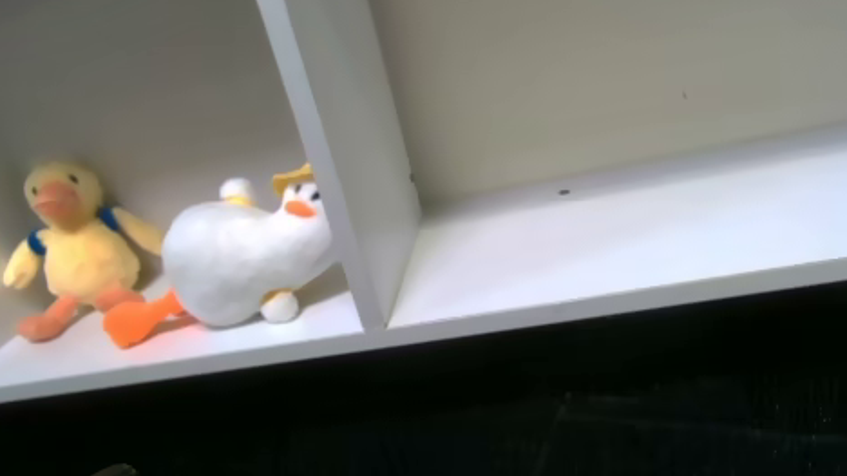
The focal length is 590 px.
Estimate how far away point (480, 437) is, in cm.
35.8
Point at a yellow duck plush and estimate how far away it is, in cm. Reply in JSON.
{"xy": [67, 241], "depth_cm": 43.6}
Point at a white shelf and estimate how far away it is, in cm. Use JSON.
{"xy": [670, 241], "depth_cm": 33.5}
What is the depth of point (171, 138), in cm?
44.6
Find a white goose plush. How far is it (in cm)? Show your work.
Position in the image: (239, 256)
Opposite edges: (201, 202), (226, 325)
Size in pixels = sqrt((226 - 201)^2 + (325 - 202)^2) = 126 px
Actual size ≈ 7.5 cm
Depth = focal length * actual size / size in pixels = 590 * 7.5 / 126 = 35.1 cm
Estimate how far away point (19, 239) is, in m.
0.456
